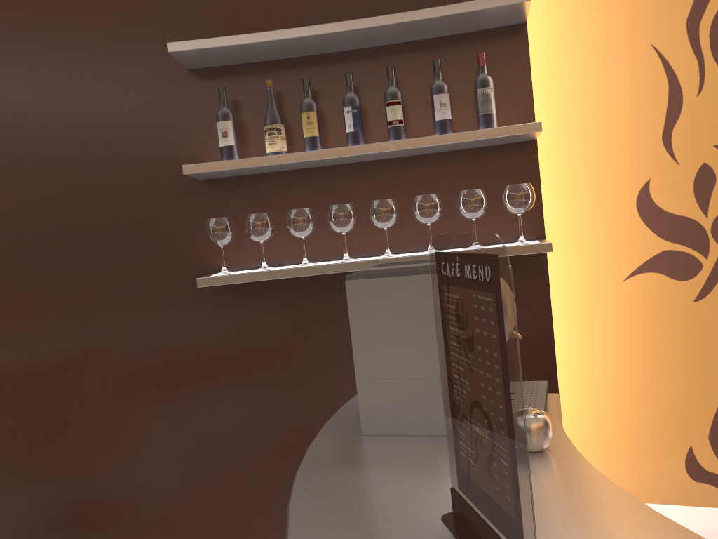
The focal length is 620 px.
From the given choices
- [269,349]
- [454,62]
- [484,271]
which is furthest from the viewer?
[269,349]

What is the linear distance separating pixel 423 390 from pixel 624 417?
7.49 ft

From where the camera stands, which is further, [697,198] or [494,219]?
[697,198]

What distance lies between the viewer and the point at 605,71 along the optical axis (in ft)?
9.84

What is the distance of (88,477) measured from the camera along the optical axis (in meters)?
2.58

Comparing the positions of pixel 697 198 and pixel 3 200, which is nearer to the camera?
pixel 3 200

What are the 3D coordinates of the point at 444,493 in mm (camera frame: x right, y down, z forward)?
(137, 356, 992)

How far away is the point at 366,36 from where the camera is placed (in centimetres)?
233

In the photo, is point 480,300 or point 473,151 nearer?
point 480,300

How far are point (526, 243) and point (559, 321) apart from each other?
107 cm

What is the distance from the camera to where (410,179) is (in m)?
2.50

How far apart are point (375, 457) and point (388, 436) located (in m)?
0.11

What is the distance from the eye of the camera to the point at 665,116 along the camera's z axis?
9.59 ft

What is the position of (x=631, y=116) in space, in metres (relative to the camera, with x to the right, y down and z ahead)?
(1.30, -0.73, 2.98)

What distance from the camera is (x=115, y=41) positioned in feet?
8.19

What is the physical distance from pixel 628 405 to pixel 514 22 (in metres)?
1.94

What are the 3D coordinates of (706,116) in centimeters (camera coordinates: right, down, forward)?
(160, -70, 286)

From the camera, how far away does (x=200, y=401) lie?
2.61m

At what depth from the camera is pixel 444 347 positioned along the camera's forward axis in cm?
88

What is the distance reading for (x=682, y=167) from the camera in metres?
2.92

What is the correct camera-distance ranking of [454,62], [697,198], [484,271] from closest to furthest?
[484,271] → [454,62] → [697,198]

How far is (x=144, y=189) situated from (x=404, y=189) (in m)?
1.06

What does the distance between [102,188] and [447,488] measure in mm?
2045
